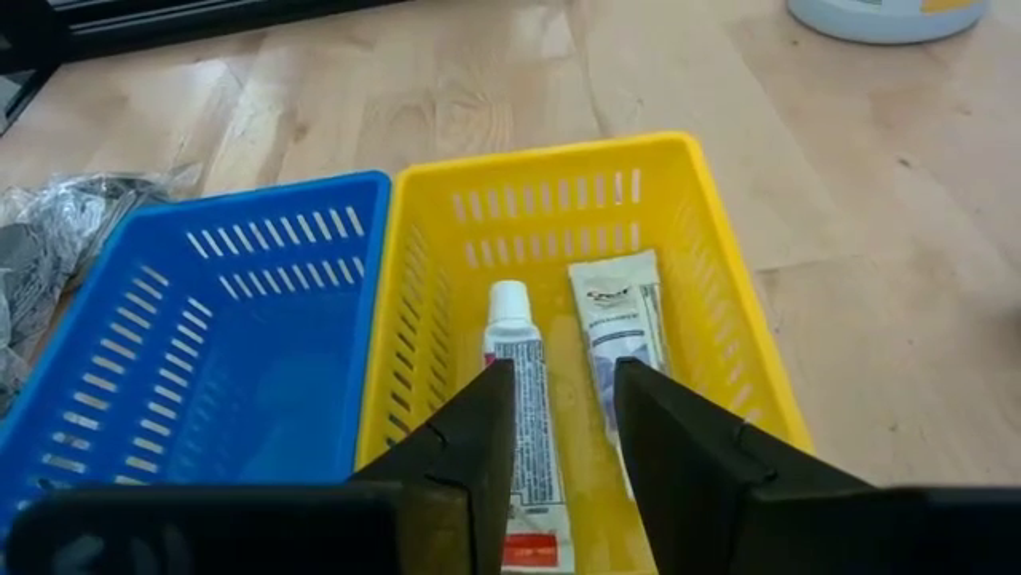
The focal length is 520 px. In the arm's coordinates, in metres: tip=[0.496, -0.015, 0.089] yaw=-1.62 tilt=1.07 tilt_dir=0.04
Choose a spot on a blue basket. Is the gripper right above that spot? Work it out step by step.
Blue basket: at (240, 208)
Spot straight below the gripper: (583, 502)
Offset right in the image: about -0.124 m
Offset up in the image: about 0.101 m
Image right, in the arm's axes = (cos(yaw), sin(yaw)) = (cos(-1.62), sin(-1.62)) = (-0.049, -0.999)
Image up, in the arm's axes = (-sin(yaw), cos(yaw)) = (0.999, -0.049)
Move = offset right * image right + offset up * image up = -0.124 * (-0.049, -0.999) + 0.101 * (0.999, -0.049) = (0.107, 0.119) m
Target = tip + move = (0.496, -0.015) + (0.107, 0.119) = (0.603, 0.104) m
Distance to move = sqrt(0.107^2 + 0.119^2) = 0.160 m
Lined up (within 0.02 m)? 0.160 >= 0.02, so no
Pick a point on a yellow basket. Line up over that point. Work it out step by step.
Yellow basket: at (543, 168)
Spot straight below the gripper: (583, 502)
Offset right in the image: about -0.002 m
Offset up in the image: about 0.102 m
Image right, in the arm's axes = (cos(yaw), sin(yaw)) = (cos(-1.62), sin(-1.62)) = (-0.049, -0.999)
Image up, in the arm's axes = (-sin(yaw), cos(yaw)) = (0.999, -0.049)
Move = offset right * image right + offset up * image up = -0.002 * (-0.049, -0.999) + 0.102 * (0.999, -0.049) = (0.102, -0.003) m
Target = tip + move = (0.496, -0.015) + (0.102, -0.003) = (0.598, -0.018) m
Distance to move = sqrt(0.102^2 + (-0.003)^2) = 0.102 m
Lined up to begin with (within 0.02 m)? 0.102 >= 0.02, so no
